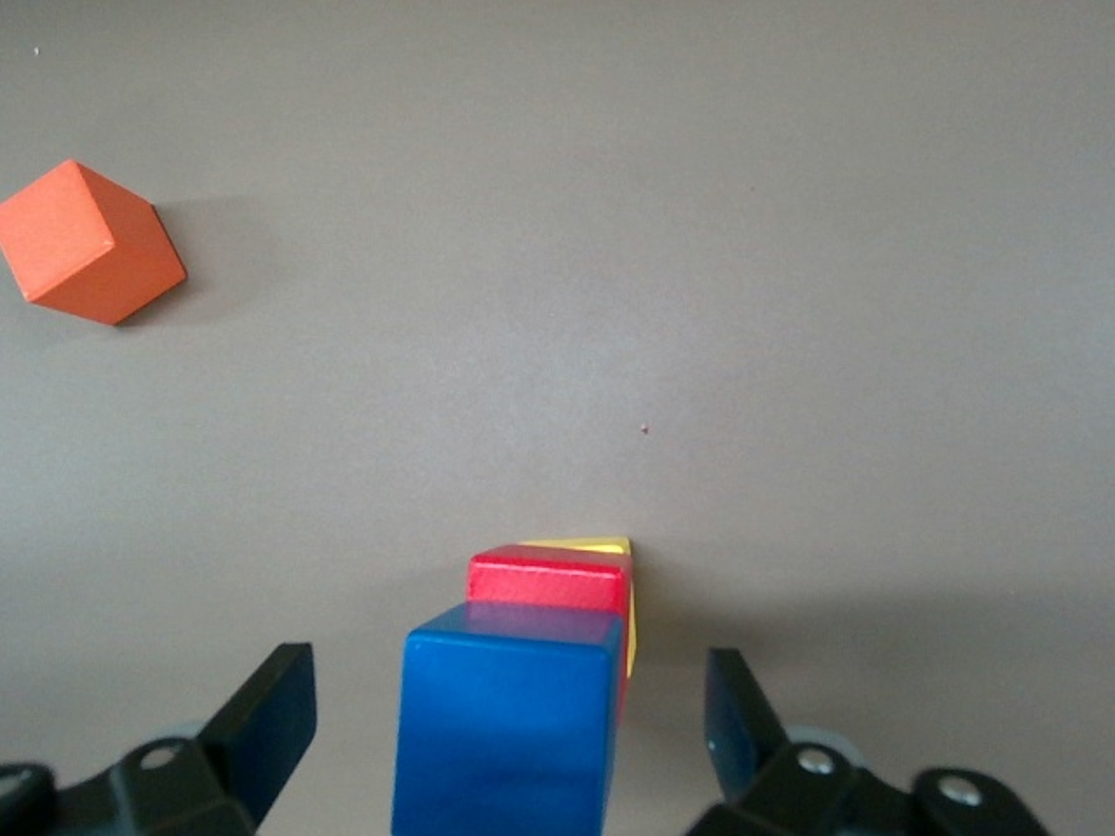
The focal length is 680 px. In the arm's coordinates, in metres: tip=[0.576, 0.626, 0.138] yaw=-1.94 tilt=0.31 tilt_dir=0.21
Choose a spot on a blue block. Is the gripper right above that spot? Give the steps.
Blue block: at (509, 704)
Spot straight below the gripper: (517, 666)
Error right in the image ~ 0.001 m
Error up in the image ~ -0.005 m
Image right, in the arm's axes = (cos(yaw), sin(yaw)) = (cos(-1.94), sin(-1.94)) = (-0.361, -0.933)
Image up, in the arm's axes = (-sin(yaw), cos(yaw)) = (0.933, -0.361)
Move = error right * image right + error up * image up = 0.001 * (-0.361, -0.933) + (-0.005) * (0.933, -0.361) = (-0.005, 0.001) m
New position = tip + move = (0.576, 0.626) + (-0.005, 0.001) = (0.571, 0.627) m
Distance to move = sqrt((-0.005)**2 + 0.001**2) = 0.005 m
Lined up (within 0.02 m)? 0.005 < 0.02, so yes
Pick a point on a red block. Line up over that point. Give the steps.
Red block: at (540, 575)
Spot straight below the gripper: (517, 666)
Error right in the image ~ -0.002 m
Error up in the image ~ 0.019 m
Image right, in the arm's axes = (cos(yaw), sin(yaw)) = (cos(-1.94), sin(-1.94)) = (-0.361, -0.933)
Image up, in the arm's axes = (-sin(yaw), cos(yaw)) = (0.933, -0.361)
Move = error right * image right + error up * image up = -0.002 * (-0.361, -0.933) + 0.019 * (0.933, -0.361) = (0.018, -0.005) m
New position = tip + move = (0.576, 0.626) + (0.018, -0.005) = (0.594, 0.621) m
Distance to move = sqrt(0.018**2 + (-0.005)**2) = 0.019 m
Lined up to begin with (within 0.02 m)? 0.019 < 0.02, so yes
